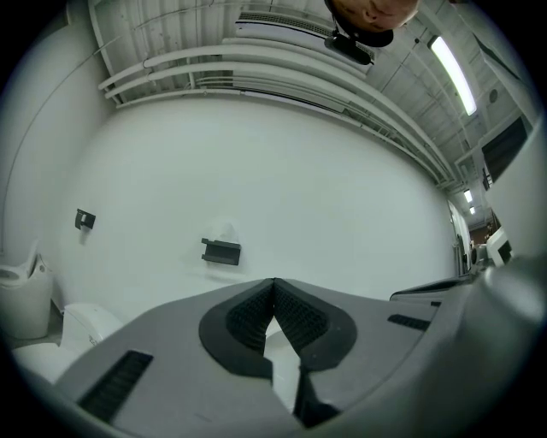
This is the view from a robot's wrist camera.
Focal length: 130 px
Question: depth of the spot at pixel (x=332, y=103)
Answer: 1085 mm.

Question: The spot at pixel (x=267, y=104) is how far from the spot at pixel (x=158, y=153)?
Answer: 1137 mm.

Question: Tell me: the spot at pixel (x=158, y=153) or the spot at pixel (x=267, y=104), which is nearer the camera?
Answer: The spot at pixel (x=158, y=153).

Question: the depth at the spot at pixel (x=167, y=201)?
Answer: 631 mm.

